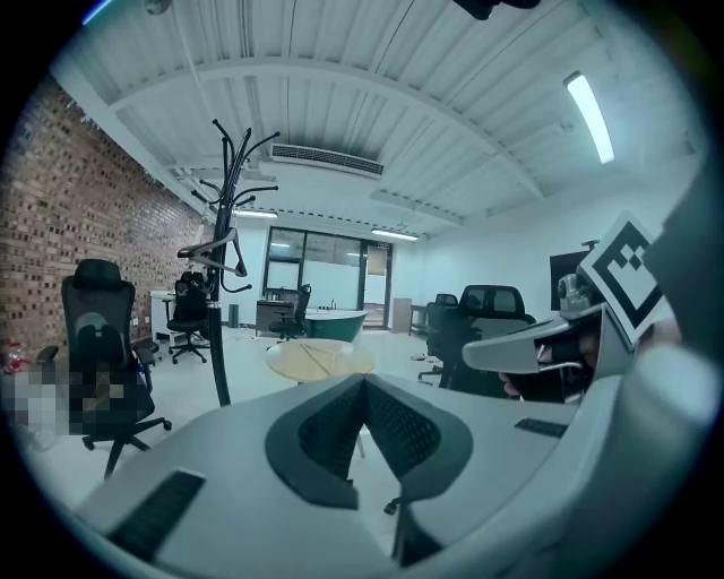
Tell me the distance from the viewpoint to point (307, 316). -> Estimated at 445.0 cm.
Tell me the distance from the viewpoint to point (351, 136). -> Estimated at 240.2 cm.
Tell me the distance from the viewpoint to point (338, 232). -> Estimated at 655.6 cm.
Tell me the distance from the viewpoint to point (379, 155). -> Estimated at 282.3 cm.
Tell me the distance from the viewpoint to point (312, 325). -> Estimated at 433.4 cm.
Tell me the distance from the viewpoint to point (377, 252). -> Estimated at 703.7 cm.
